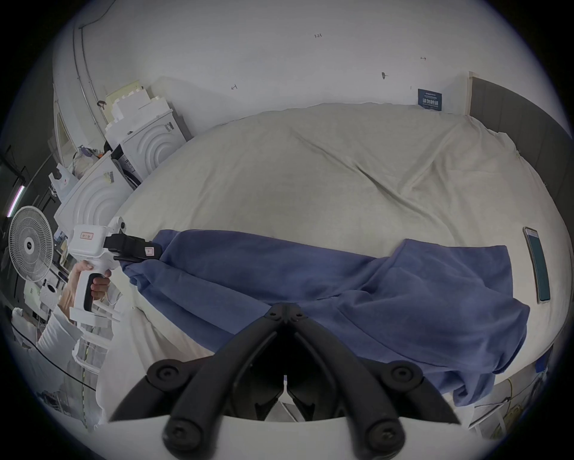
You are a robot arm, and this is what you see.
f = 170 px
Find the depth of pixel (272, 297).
19.0 centimetres
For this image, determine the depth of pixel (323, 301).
16.8 centimetres
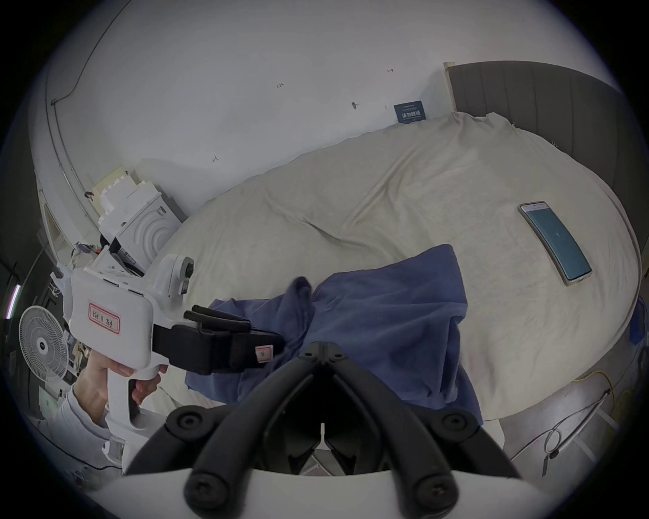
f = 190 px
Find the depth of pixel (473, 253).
21.1 centimetres
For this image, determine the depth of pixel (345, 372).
6.9 centimetres
